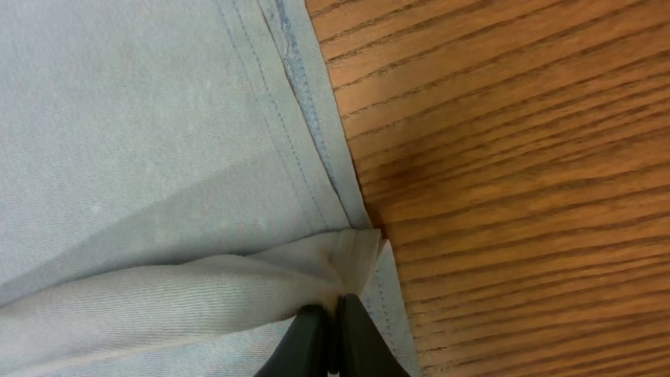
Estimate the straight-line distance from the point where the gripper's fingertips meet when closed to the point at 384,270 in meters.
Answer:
0.05

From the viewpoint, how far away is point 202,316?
5.69 inches

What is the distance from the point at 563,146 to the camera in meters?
0.13

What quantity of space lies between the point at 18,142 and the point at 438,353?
0.681 feet

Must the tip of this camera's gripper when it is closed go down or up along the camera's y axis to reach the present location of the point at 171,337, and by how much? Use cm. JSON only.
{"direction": "down", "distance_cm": 3.2}

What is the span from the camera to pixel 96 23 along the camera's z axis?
0.460ft

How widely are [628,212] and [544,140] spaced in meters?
0.04

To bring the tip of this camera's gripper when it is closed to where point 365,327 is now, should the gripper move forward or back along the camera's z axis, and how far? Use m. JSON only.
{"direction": "back", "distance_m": 0.024}

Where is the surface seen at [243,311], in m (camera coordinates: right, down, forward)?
(-0.037, 0.052, 0.143)

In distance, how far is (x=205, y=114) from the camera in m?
0.14

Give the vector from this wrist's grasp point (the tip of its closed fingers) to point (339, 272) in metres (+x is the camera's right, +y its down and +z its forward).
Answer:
(0.003, 0.000, 0.043)

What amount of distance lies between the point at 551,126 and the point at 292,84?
0.10 m

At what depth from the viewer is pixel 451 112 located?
13.4cm

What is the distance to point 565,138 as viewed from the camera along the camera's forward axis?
0.13 m

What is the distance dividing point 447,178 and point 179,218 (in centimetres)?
11.5

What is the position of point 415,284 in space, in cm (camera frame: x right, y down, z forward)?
(3.5, 4.1, 14.4)

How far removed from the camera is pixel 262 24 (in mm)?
135

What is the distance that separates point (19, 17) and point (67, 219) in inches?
3.45

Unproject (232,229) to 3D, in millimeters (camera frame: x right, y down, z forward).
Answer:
(-43, 19, 147)

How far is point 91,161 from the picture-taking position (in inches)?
5.84

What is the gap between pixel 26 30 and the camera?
14.3 centimetres

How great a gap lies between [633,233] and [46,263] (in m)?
0.26
